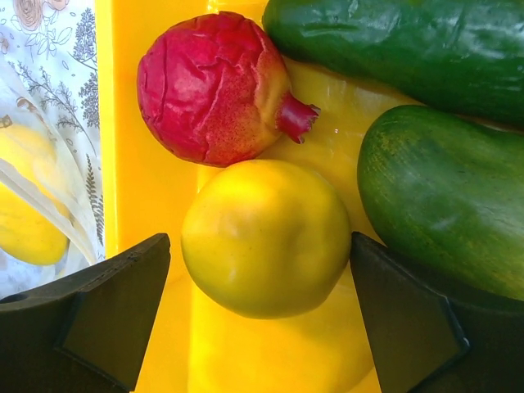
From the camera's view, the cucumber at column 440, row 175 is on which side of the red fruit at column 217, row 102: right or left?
Right.
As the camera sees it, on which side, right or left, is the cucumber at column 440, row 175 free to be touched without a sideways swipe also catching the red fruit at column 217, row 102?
Right.
